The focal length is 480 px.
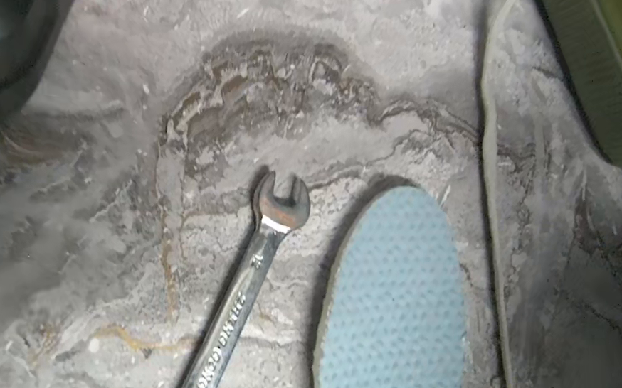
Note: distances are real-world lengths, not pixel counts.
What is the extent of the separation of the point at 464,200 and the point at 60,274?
208 millimetres

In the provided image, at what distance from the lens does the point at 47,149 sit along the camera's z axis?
16.5cm

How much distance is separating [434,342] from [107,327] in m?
0.159

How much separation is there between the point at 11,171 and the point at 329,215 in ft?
0.462

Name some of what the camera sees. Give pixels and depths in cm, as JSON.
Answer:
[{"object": "steel wrench", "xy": [223, 346], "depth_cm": 19.1}]

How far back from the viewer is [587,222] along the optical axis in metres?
0.333

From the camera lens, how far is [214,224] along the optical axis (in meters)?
0.200

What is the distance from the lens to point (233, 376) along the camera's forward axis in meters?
0.196

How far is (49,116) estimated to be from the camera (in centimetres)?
16.7

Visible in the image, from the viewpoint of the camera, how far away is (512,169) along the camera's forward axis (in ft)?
1.001

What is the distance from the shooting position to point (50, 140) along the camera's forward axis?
0.545 ft

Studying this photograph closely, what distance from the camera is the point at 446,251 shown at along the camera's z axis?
0.873 feet

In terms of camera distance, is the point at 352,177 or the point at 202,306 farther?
the point at 352,177

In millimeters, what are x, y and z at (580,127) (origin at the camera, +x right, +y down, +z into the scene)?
(154, -37, 342)

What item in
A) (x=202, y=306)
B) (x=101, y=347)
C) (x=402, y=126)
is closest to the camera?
(x=101, y=347)

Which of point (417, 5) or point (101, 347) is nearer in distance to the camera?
point (101, 347)

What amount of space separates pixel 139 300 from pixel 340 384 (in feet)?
0.325

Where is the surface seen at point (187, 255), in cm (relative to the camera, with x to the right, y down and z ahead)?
(-5.2, 2.4, 19.2)
